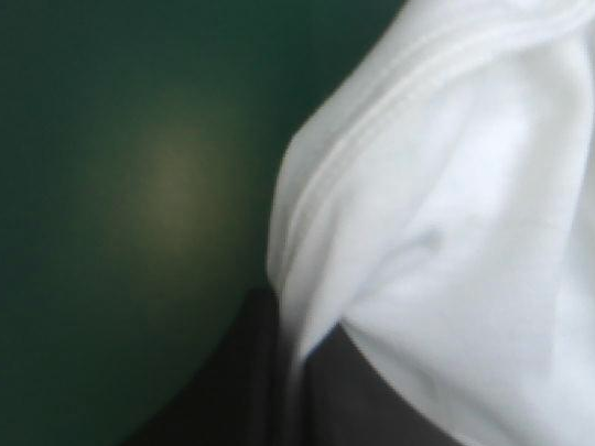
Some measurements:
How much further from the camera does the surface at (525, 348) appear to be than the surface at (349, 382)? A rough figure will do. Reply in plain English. The surface at (525, 348) sits 6 centimeters further back.
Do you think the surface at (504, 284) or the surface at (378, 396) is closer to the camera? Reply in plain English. The closer one is the surface at (378, 396).
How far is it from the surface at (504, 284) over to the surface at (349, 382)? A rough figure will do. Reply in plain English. Around 7 centimeters, point to point.
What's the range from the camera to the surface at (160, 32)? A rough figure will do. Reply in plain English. It's 15 centimeters away.
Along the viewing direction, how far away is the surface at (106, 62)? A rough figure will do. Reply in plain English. Roughly 16 centimeters from the viewpoint.
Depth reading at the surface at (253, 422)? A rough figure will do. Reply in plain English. Somewhere near 7 centimeters.
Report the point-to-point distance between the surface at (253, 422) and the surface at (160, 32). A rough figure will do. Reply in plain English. The distance is about 12 centimeters.
